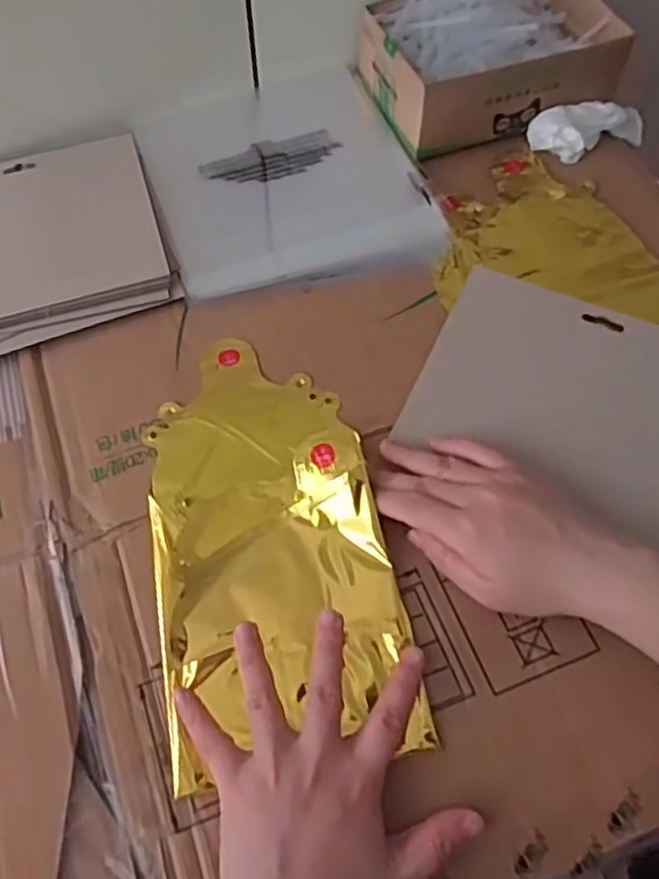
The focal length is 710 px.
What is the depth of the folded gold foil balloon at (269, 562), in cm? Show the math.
Edges: (214, 347), (247, 746)
True span ≈ 24.3 cm
Span in the image = sqrt((247 - 214)^2 + (746 - 347)^2) = 400 px
Distance = focal length * true span / span in the image = 710 * 24.3 / 400 = 43.1 cm
